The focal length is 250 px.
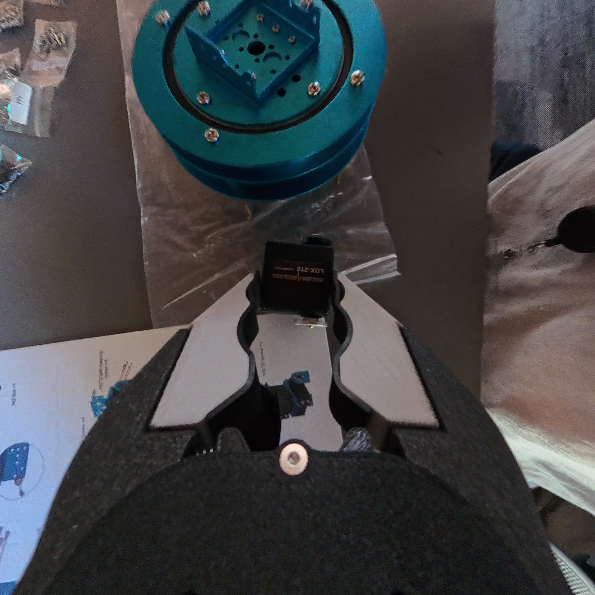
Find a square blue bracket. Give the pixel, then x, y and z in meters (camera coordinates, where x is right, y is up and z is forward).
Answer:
(254, 48), at (-0.021, 0.120, 0.120)

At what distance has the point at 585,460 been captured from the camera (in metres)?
0.14

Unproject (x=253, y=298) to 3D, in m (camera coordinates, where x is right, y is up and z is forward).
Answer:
(-0.020, 0.000, 0.115)

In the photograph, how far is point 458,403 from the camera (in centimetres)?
6.7

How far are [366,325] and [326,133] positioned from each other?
3.39 inches

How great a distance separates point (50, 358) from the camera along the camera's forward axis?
17.3 centimetres

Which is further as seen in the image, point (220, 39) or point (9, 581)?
point (9, 581)

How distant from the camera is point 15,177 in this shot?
0.19 m

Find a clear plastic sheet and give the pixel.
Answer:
(206, 231)

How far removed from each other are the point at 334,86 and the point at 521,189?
14.0cm

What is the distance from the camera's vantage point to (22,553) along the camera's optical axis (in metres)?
0.15

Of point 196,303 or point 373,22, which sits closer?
point 373,22

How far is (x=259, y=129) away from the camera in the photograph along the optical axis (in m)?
0.11

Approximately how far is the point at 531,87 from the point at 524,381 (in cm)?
156.3

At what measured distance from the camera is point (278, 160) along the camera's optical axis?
10.9 cm

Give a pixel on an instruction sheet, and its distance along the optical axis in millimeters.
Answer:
[48,402], 168 millimeters

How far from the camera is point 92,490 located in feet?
0.16

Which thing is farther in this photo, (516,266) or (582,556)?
(582,556)

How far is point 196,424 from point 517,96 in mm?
1635

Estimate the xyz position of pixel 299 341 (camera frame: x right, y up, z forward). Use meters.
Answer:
(0.001, -0.030, 0.171)
